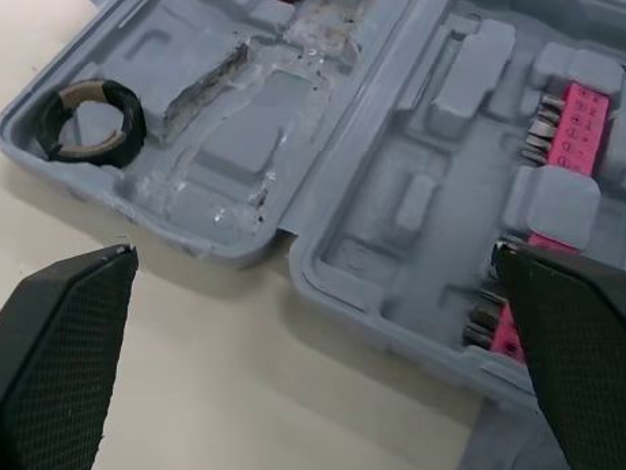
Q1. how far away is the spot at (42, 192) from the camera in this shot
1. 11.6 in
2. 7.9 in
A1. 2

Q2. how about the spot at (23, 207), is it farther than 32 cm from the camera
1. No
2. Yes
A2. 1

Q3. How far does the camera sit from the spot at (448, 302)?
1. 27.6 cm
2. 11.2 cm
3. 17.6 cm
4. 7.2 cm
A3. 3

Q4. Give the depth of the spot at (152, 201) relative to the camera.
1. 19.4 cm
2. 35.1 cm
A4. 1

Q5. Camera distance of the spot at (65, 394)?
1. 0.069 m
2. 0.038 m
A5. 1

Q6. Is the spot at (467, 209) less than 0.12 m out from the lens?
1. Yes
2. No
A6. 2

